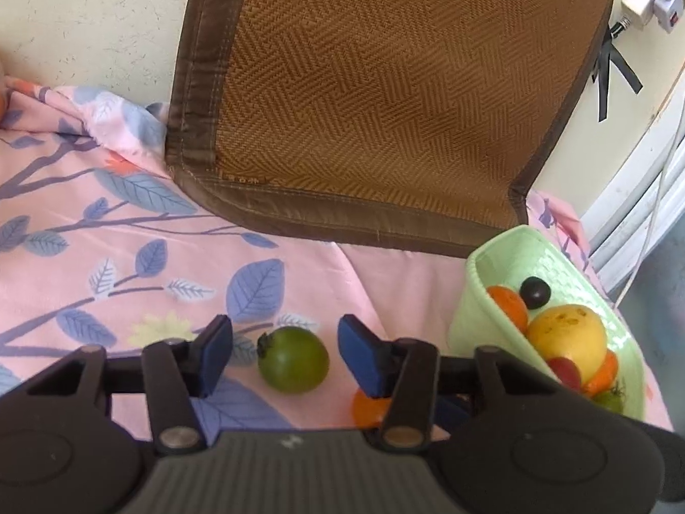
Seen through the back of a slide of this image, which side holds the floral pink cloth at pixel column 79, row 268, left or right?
right

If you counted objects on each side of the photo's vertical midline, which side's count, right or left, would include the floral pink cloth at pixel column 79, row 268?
left

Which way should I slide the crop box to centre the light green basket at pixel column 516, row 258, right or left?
right

